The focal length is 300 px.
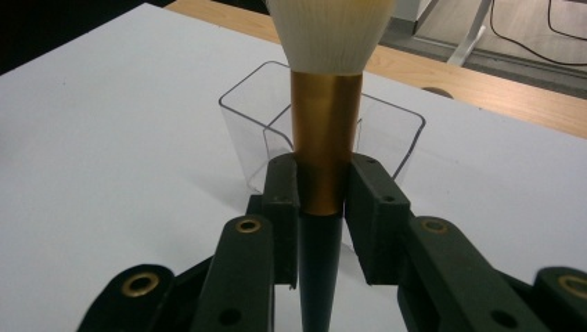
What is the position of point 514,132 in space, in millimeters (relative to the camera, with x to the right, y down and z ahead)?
(227, -34, 306)

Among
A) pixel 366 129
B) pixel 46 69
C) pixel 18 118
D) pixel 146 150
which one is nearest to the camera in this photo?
pixel 366 129

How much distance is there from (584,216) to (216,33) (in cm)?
49.4

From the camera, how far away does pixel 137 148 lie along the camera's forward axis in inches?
13.01

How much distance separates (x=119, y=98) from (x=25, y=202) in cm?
15.9

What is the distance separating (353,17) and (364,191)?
4.2cm

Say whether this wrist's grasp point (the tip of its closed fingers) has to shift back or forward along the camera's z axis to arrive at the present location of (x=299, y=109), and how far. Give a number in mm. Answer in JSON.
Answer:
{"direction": "back", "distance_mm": 30}

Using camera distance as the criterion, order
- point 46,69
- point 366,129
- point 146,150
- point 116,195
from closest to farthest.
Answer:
point 366,129 < point 116,195 < point 146,150 < point 46,69

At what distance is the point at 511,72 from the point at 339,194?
173.6 centimetres

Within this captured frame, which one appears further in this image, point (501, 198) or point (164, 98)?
point (164, 98)

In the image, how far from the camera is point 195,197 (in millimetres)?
284

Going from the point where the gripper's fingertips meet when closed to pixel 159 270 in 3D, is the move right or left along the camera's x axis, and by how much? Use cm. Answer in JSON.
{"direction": "left", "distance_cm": 3.5}

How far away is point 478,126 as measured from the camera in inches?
12.37

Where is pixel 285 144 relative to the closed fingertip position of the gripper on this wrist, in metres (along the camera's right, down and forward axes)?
(-0.013, -0.020, 0.076)

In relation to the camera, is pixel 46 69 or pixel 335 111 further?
pixel 46 69

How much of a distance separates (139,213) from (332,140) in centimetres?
25.3

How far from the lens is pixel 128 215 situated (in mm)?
278

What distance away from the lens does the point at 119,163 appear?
12.52 inches

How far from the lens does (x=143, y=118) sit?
0.361 m

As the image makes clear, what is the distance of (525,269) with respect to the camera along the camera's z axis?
223 millimetres

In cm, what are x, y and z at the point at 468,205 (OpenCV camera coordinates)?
(15.2, 3.4, 25.9)

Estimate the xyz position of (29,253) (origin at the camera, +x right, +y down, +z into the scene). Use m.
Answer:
(-0.230, 0.077, 0.261)

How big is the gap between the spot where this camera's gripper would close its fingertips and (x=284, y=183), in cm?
3.3

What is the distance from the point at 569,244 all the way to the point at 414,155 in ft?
0.441

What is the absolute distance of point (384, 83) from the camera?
0.368 meters

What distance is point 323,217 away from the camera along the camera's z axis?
0.306ft

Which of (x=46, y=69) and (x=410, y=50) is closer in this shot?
(x=46, y=69)
